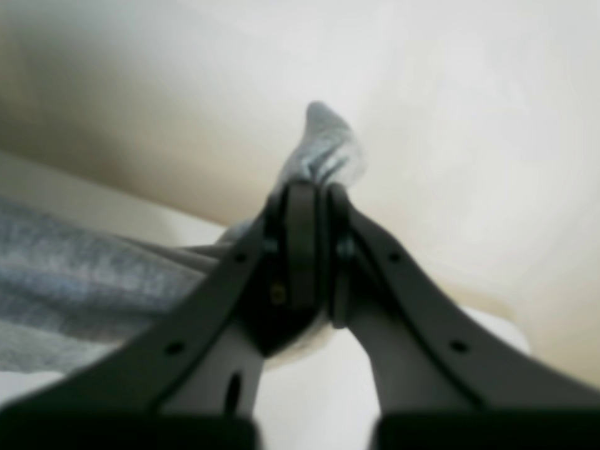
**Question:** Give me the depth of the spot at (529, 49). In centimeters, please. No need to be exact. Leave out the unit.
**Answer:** 34

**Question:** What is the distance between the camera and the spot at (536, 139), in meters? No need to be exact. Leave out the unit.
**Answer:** 0.40

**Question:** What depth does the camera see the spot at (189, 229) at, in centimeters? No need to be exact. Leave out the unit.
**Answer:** 59

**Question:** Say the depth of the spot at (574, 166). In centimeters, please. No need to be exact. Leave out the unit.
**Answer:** 41

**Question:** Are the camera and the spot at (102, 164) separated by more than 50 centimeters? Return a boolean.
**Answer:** True

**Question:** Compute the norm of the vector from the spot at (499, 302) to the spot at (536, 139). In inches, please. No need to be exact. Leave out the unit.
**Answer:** 14

